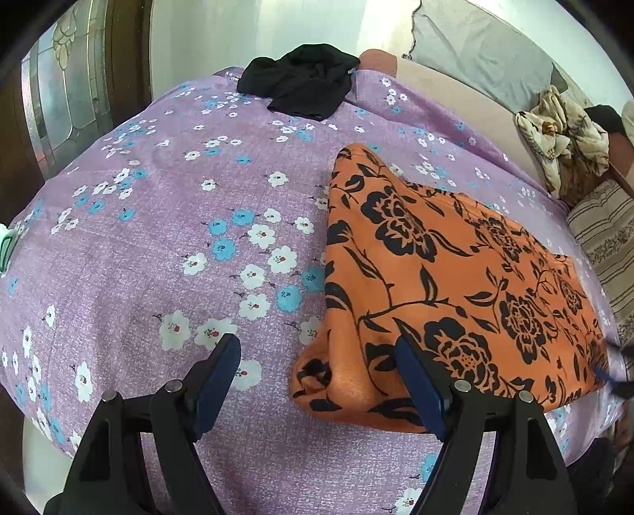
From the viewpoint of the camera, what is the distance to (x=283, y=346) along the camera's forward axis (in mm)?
143

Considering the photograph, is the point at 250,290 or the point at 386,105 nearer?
the point at 250,290

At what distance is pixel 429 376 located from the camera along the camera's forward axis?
0.253 feet

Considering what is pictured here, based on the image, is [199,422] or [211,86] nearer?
[199,422]

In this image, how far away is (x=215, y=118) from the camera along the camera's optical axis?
1.200ft

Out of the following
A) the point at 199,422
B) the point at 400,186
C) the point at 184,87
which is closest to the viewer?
the point at 199,422

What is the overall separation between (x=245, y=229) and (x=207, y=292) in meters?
0.068

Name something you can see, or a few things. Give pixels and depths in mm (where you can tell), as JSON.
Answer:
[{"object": "crumpled black garment", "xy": [300, 83], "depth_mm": 403}, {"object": "striped cushion", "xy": [610, 237]}, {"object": "purple flowered bedsheet", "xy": [158, 237], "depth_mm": 175}, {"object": "glass door", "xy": [67, 86]}]

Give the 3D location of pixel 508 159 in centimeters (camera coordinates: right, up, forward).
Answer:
(55.9, 32.9, 48.2)

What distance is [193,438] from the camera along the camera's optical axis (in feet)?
0.178

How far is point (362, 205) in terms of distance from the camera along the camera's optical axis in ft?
0.674

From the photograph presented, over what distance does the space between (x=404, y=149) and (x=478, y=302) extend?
1.164 ft

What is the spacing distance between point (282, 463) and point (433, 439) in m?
0.096

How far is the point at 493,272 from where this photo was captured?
0.194m

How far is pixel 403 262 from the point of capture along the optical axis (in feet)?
0.561

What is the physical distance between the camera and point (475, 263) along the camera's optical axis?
195 mm

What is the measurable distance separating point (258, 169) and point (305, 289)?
17.1cm

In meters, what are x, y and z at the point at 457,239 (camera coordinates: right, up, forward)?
(0.141, 0.033, 0.213)
